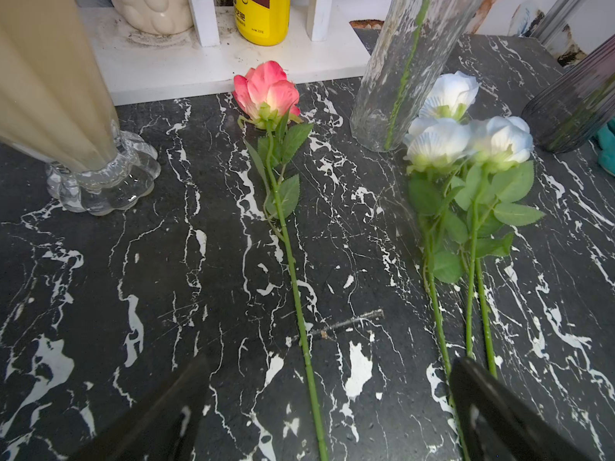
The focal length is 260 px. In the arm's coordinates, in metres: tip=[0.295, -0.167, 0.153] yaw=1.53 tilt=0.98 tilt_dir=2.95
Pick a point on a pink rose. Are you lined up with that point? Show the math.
Pink rose: at (269, 90)
Going straight down, the gripper lands at: (294, 371)
Offset right in the image ~ -0.048 m
Offset up in the image ~ 0.253 m
Image right, in the arm's axes = (cos(yaw), sin(yaw)) = (cos(1.53), sin(1.53)) = (0.041, 0.999)
Image up, in the arm's axes = (-sin(yaw), cos(yaw)) = (-0.999, 0.041)
Move = offset right * image right + offset up * image up = -0.048 * (0.041, 0.999) + 0.253 * (-0.999, 0.041) = (-0.255, -0.038) m
Target = tip + move = (0.295, -0.167) + (-0.255, -0.038) = (0.040, -0.205) m
Length of the move = sqrt((-0.255)**2 + (-0.038)**2) = 0.258 m
Lined up (within 0.02 m)? 0.258 >= 0.02, so no
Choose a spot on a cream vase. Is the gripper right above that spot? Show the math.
Cream vase: at (39, 87)
Going straight down, the gripper lands at: (294, 371)
Offset right in the image ~ -0.164 m
Offset up in the image ~ 0.132 m
Image right, in the arm's axes = (cos(yaw), sin(yaw)) = (cos(1.53), sin(1.53)) = (0.041, 0.999)
Image up, in the arm's axes = (-sin(yaw), cos(yaw)) = (-0.999, 0.041)
Move = offset right * image right + offset up * image up = -0.164 * (0.041, 0.999) + 0.132 * (-0.999, 0.041) = (-0.139, -0.158) m
Target = tip + move = (0.295, -0.167) + (-0.139, -0.158) = (0.156, -0.325) m
Length of the move = sqrt((-0.139)**2 + (-0.158)**2) = 0.210 m
Lined up (within 0.02 m)? 0.210 >= 0.02, so no
